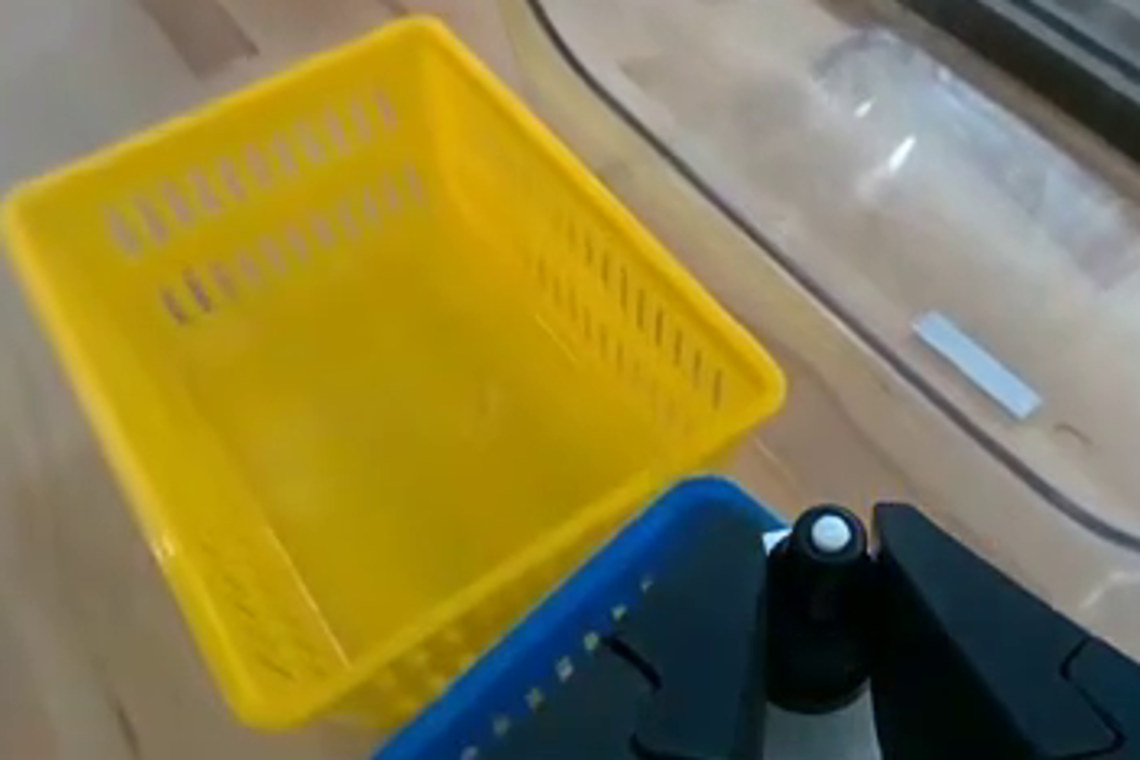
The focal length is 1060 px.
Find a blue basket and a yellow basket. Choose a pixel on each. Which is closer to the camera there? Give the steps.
Blue basket: pixel (527, 660), depth ≈ 17.5 cm
Yellow basket: pixel (404, 362), depth ≈ 27.7 cm
Comparison: 17.5 < 27.7
Closer: blue basket
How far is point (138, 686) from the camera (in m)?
0.229
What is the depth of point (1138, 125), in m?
0.314
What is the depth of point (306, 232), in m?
0.278
